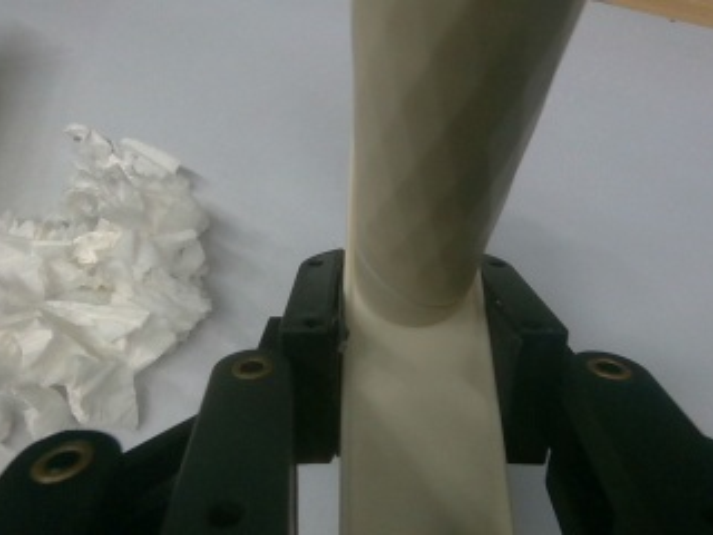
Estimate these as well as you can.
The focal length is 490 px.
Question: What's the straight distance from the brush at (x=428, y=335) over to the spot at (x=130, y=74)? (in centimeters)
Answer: 27.6

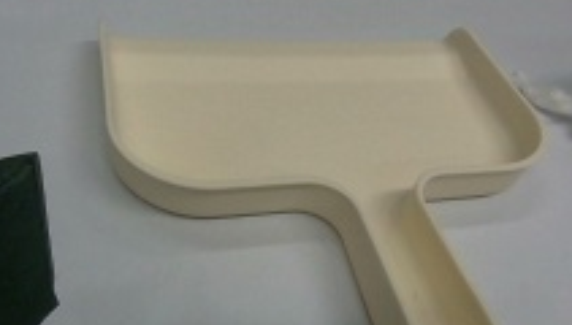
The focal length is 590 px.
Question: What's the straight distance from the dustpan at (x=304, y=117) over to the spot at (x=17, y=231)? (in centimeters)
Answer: 17.3

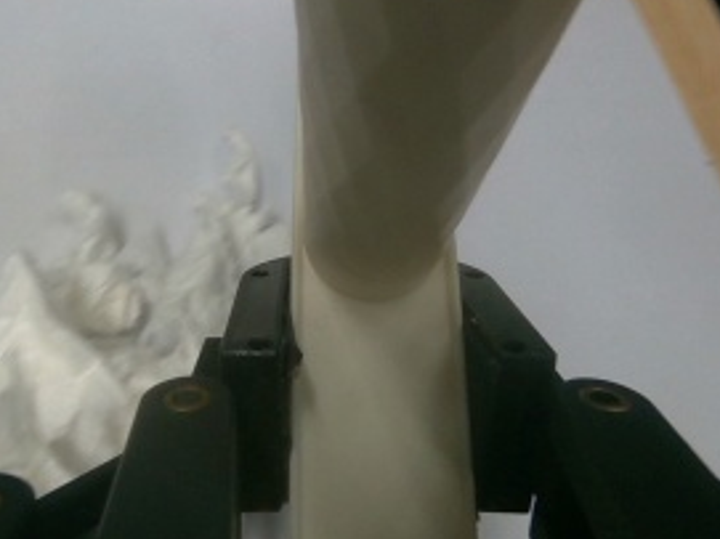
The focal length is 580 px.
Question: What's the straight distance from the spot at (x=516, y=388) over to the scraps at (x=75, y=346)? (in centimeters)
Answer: 11.6

